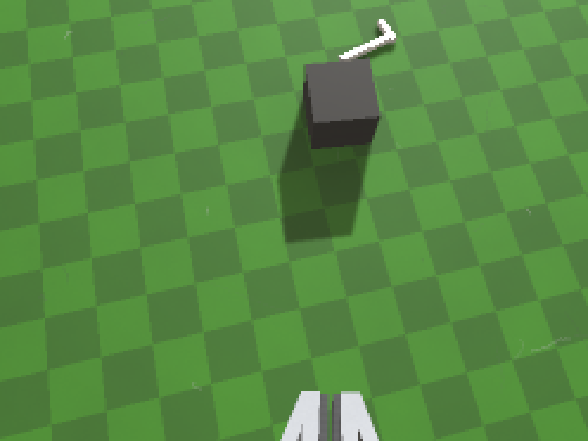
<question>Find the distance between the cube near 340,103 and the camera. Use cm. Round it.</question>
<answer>The camera is 26 centimetres from the cube near 340,103.</answer>
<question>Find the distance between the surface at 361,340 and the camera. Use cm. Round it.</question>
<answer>The camera is 26 centimetres from the surface at 361,340.</answer>
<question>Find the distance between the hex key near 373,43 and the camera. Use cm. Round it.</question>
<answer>The camera is 30 centimetres from the hex key near 373,43.</answer>
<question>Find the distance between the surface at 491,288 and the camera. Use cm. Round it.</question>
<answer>The camera is 27 centimetres from the surface at 491,288.</answer>
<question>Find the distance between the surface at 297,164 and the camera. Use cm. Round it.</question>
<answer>The camera is 28 centimetres from the surface at 297,164.</answer>
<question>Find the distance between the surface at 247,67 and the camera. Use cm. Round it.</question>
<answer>The camera is 30 centimetres from the surface at 247,67.</answer>
